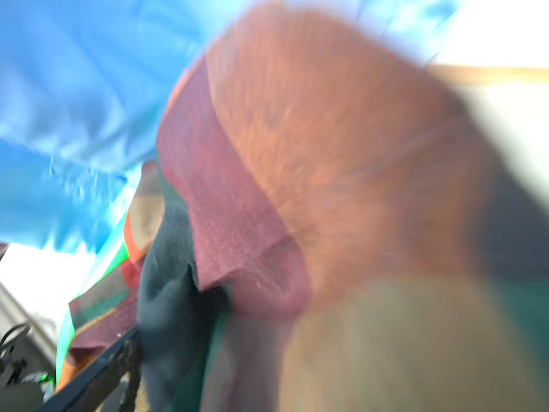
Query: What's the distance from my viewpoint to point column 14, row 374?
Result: Close to 0.293 m.
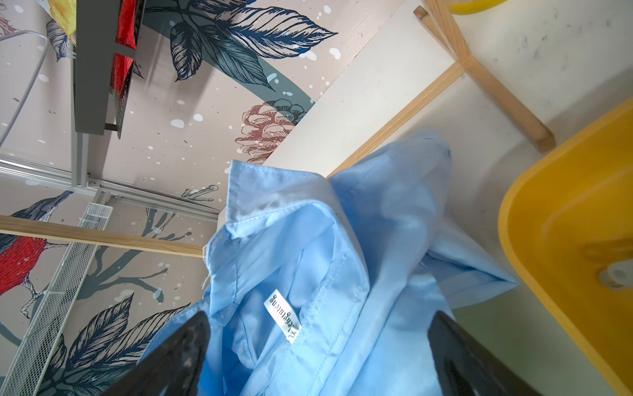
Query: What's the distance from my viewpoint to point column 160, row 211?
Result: Close to 0.826 m.
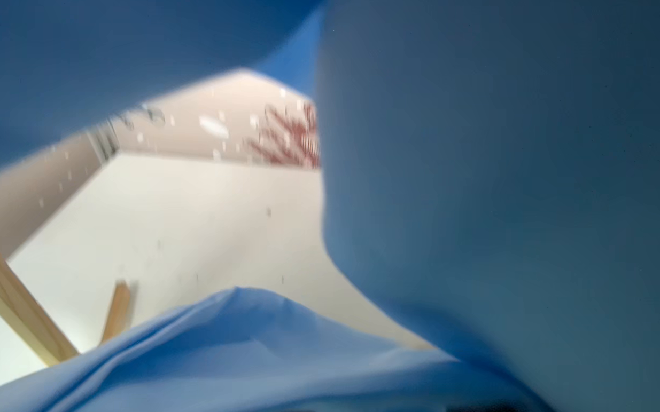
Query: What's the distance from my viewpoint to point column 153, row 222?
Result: Close to 0.569 m.
